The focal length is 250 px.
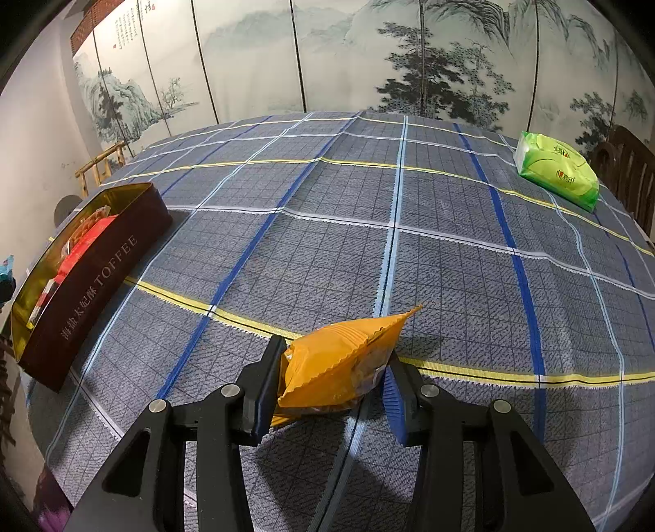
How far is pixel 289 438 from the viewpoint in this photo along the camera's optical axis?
0.333 feet

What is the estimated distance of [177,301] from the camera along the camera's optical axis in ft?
0.530

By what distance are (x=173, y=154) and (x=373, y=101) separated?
0.770m

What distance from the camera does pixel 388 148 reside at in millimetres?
300

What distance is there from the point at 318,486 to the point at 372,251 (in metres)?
0.149

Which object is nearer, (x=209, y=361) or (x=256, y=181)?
(x=209, y=361)

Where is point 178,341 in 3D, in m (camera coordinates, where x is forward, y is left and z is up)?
(0.140, 0.098, -0.042)

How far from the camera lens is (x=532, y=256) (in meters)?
0.158

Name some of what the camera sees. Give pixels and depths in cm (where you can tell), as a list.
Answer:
- checked tablecloth (369,229): 19.2 cm
- tin (102,278)
- green tissue pack (557,170)
- orange packet (344,360): 8.4 cm

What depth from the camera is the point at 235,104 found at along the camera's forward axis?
955 millimetres

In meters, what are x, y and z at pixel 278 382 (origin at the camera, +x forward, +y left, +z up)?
(0.091, 0.020, -0.041)

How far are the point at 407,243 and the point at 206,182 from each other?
0.263 meters

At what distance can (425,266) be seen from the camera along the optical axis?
163mm

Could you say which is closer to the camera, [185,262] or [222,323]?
[222,323]

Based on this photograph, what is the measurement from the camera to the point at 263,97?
905 millimetres

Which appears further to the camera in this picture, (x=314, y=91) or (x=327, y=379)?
(x=314, y=91)

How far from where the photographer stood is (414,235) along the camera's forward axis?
18.3 centimetres

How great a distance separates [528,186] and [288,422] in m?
0.354
